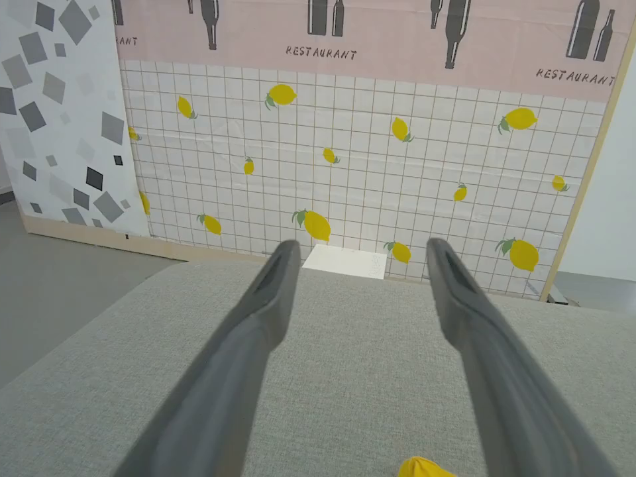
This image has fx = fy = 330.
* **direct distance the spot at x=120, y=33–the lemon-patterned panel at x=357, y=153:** 27.7 inches
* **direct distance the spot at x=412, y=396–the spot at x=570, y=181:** 30.4 inches
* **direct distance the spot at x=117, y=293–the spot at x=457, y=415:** 41.1 inches
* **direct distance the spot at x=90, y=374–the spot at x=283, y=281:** 11.9 inches
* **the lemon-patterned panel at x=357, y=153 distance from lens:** 33.2 inches
